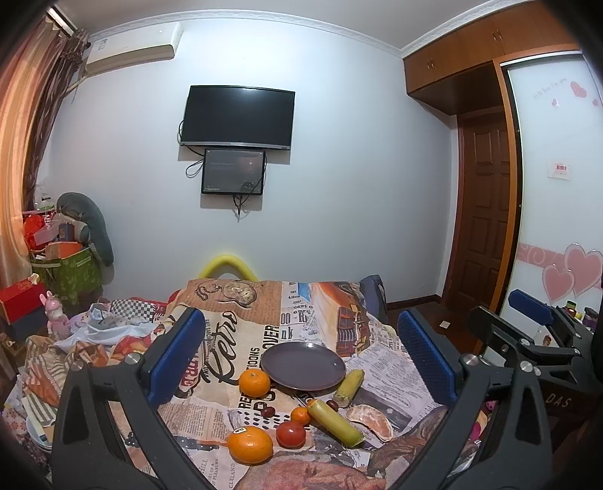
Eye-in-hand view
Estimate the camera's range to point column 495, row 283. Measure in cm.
149.3 cm
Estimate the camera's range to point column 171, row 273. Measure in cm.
142.0 cm
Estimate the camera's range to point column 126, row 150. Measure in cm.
116.3 cm
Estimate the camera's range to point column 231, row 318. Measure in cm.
62.2 cm
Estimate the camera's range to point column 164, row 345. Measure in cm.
7.6 cm
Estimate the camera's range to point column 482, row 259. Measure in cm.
166.4 cm
